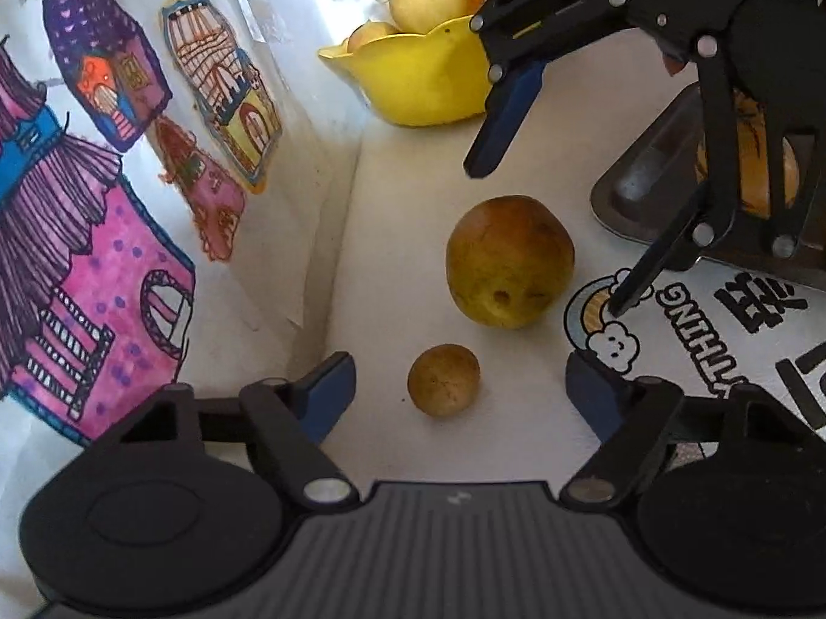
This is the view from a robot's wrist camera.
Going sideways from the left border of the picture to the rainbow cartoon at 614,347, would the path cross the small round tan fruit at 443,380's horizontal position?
Yes
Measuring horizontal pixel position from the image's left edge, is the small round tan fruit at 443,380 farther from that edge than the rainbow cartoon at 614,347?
No
